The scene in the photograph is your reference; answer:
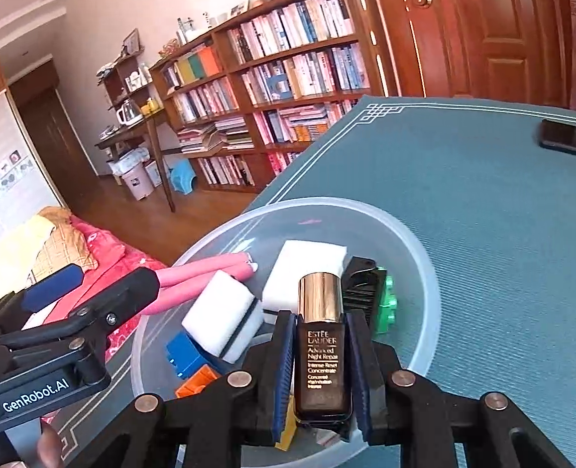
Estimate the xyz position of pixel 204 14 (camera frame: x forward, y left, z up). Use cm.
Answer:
(152.4, 55.8, 136.3)

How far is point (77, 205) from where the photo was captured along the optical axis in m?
4.129

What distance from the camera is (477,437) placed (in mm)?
54

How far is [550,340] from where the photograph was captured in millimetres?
129

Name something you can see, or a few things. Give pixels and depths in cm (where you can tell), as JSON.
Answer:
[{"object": "teal cloth", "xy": [548, 231], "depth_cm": 18.5}, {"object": "clear plastic bowl", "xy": [416, 256]}, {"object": "small dark serum bottle", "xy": [322, 346], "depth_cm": 10.3}]

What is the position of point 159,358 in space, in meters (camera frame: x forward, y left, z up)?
(0.212, 0.102, -0.095)

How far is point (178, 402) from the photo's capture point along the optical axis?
0.073 m

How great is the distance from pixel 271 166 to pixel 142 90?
153.6 cm

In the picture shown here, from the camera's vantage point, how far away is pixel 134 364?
195 millimetres

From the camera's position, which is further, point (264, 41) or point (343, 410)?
point (264, 41)

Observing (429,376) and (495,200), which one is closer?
(429,376)

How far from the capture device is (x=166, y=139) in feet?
8.043

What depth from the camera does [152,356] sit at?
209 millimetres

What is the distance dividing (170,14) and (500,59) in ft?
6.721

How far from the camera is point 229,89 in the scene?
1.645 metres

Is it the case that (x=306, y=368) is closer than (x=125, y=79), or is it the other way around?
(x=306, y=368)

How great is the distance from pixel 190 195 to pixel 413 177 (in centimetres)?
233.1

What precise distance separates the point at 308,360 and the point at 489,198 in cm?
23.9
